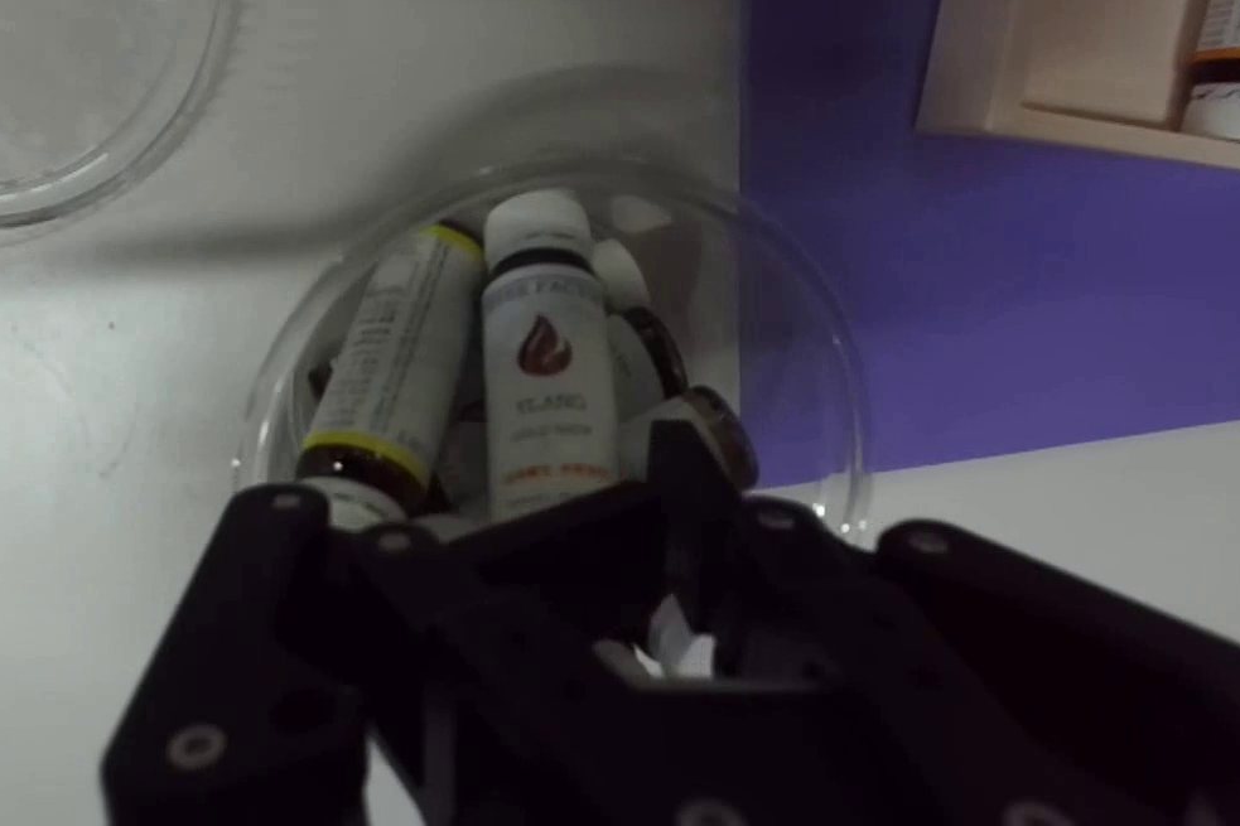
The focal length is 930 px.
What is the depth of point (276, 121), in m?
0.207
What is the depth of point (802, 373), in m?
0.251
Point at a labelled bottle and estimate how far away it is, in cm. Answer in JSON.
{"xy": [549, 367], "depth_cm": 16.8}
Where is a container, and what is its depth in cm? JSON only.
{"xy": [717, 256], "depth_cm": 23.8}
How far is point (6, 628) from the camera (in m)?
0.223
